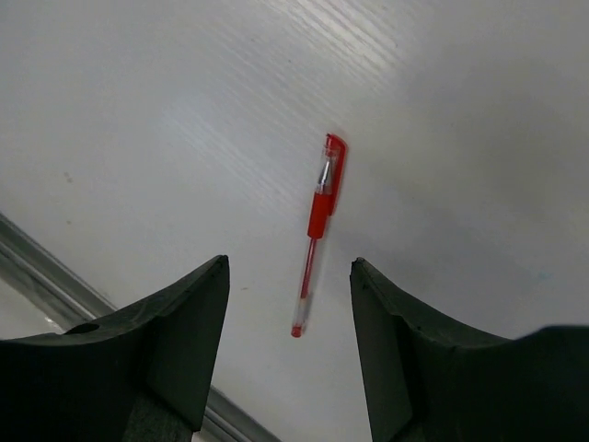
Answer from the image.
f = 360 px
Find the depth of the spot at x=115, y=102. In millimeters, please. Just the number.
245
If I'm looking through this camera, how far away is the spot at x=382, y=133, in millimeters? Just the number.
204
Would you say the spot at x=395, y=35 sits under 90mm away from the camera? Answer yes or no.
no
How far is it from the spot at x=428, y=162 over to the spot at x=392, y=138, in millimeters? Just the number.
24
Depth reading at the spot at x=452, y=235, in millimeters? Just the number.
213
Estimate the distance from the camera to the spot at x=392, y=138. In millimeters, please. Just the number.
203
Could you estimate how far the spot at x=573, y=78 is from the camera, in millimeters? Just the number.
171
Find the distance between the spot at x=428, y=162 and the camera. In millimeters, please. Just the number.
202
